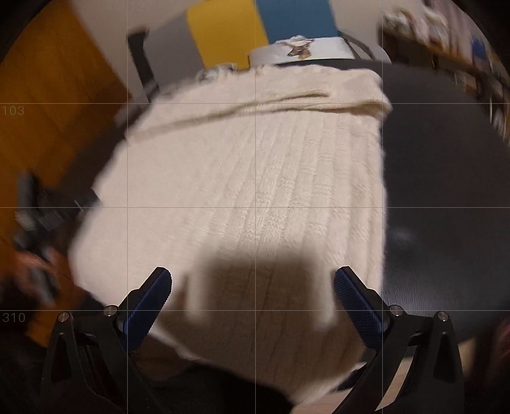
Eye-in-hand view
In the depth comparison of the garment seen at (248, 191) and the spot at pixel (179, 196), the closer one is the garment seen at (248, 191).
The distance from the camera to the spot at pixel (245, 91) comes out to 265 millimetres.
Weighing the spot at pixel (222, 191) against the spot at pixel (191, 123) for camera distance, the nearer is the spot at pixel (222, 191).
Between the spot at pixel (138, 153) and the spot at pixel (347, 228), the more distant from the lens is the spot at pixel (138, 153).
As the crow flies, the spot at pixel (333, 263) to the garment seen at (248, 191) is 93 millimetres.
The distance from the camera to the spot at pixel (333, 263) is 116 millimetres.
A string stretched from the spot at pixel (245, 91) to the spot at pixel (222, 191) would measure 190 millimetres.
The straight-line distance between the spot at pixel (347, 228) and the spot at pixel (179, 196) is 164 millimetres.
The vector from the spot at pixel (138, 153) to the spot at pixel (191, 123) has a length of 116 millimetres.
